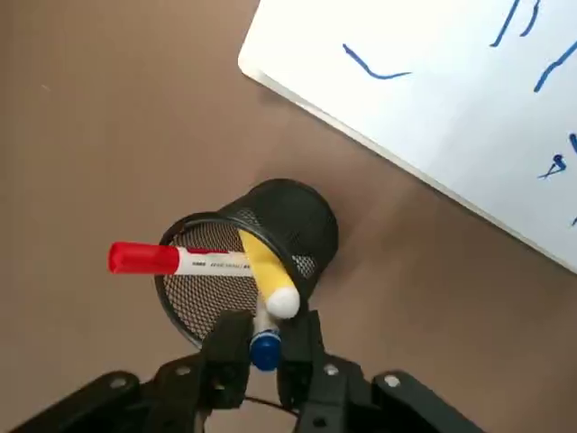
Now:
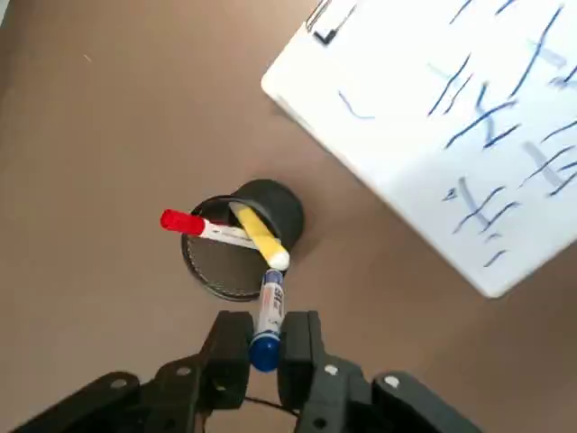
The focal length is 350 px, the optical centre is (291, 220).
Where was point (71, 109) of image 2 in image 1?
[46, 149]
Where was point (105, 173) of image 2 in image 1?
[95, 216]
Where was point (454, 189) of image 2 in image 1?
[560, 157]
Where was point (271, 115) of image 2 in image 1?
[262, 104]
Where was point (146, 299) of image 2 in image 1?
[169, 355]
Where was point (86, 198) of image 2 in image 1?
[83, 247]
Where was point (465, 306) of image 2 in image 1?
out of view
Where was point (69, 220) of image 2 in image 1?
[74, 274]
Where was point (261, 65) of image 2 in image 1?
[234, 38]
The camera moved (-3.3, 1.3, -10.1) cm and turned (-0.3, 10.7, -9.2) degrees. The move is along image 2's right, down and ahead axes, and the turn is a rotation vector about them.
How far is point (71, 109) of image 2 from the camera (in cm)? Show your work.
Match in image 1: (46, 149)
Lens distortion: small
Without the rotation = (46, 149) rotated by (0.3, -10.7, 9.2) degrees = (-49, 84)
Shift in x = -49 - 71 = -120 px
Pixels from centre = -49 - 291 = -340 px
Depth = (focal length * move right - pixels from centre * move ahead) / shift = (350 * (-3.3) - (-340) * (-10.1)) / (-120) = (-1155 - 3434) / (-120) = -4589 / (-120) = 38.2 cm
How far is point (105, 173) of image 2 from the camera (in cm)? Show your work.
Match in image 1: (95, 216)
Lens distortion: small
Without the rotation = (95, 216) rotated by (0.3, -10.7, 9.2) degrees = (2, 172)
Shift in x = 2 - 105 = -103 px
Pixels from centre = 2 - 291 = -289 px
Depth = (focal length * move right - pixels from centre * move ahead) / shift = (350 * (-3.3) - (-289) * (-10.1)) / (-103) = (-1155 - 2918.9) / (-103) = -4073.9 / (-103) = 39.6 cm
